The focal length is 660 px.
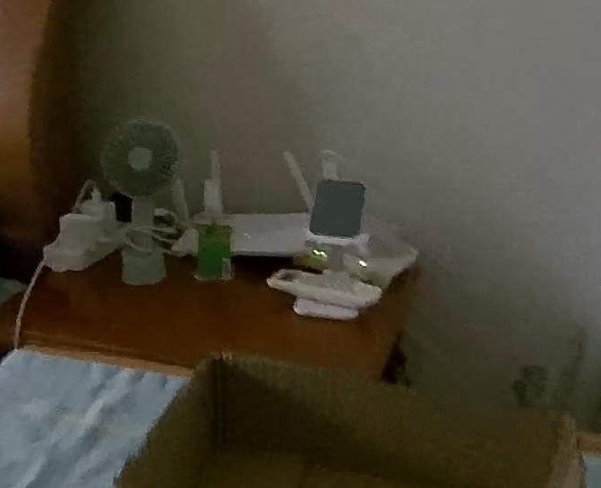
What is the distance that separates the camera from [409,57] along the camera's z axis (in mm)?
915

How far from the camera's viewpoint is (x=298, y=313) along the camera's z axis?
77.0cm

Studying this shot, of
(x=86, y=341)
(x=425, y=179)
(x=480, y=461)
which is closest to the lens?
(x=480, y=461)

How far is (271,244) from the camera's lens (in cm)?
90.5

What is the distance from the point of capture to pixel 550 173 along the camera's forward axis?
903mm

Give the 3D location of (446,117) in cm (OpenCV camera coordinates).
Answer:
(20.3, -18.4, 92.6)

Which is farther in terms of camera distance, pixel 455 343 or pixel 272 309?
pixel 455 343

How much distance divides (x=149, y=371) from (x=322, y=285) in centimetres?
31.6

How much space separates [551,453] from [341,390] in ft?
0.427

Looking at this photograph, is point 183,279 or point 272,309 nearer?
point 272,309

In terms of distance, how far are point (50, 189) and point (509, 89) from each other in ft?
2.157

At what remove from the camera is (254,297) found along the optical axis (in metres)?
0.811

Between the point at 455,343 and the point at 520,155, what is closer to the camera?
the point at 520,155

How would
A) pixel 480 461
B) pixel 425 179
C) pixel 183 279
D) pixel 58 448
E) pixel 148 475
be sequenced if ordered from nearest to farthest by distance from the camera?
pixel 148 475, pixel 480 461, pixel 58 448, pixel 183 279, pixel 425 179

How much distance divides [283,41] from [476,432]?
28.47 inches

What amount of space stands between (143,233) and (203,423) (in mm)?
494

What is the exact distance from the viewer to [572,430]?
339 millimetres

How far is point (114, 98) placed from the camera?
3.404 ft

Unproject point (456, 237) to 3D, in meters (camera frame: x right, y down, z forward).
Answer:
(0.225, -0.015, 0.967)

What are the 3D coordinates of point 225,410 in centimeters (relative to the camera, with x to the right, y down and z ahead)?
(-4.7, 10.4, 41.0)

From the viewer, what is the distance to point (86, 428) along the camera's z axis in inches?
17.50

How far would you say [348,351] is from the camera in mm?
693

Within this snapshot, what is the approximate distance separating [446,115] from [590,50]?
0.229m
